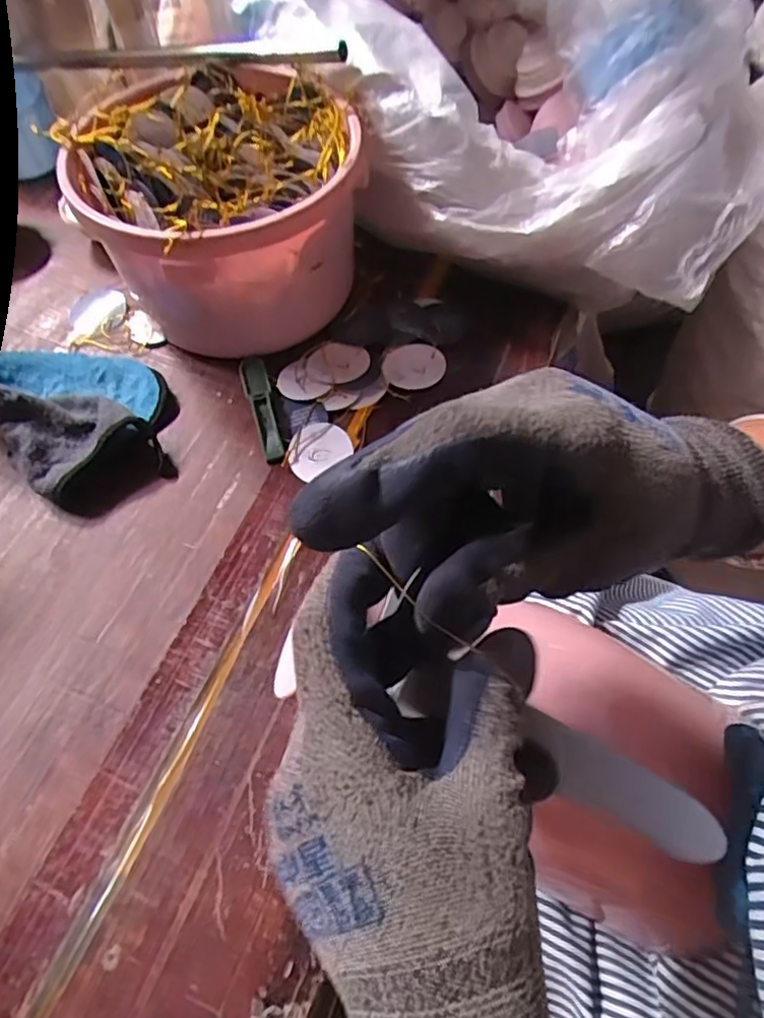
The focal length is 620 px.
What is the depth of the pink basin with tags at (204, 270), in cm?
52.1
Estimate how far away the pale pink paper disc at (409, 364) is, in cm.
53.1
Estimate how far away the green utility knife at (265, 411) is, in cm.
50.3
